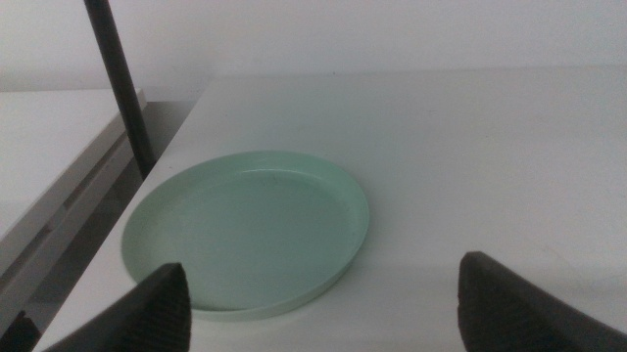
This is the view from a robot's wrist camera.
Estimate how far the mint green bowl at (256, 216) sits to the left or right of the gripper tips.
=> 5.1 centimetres to the left
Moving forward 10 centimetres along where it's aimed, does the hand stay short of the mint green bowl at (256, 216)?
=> Yep
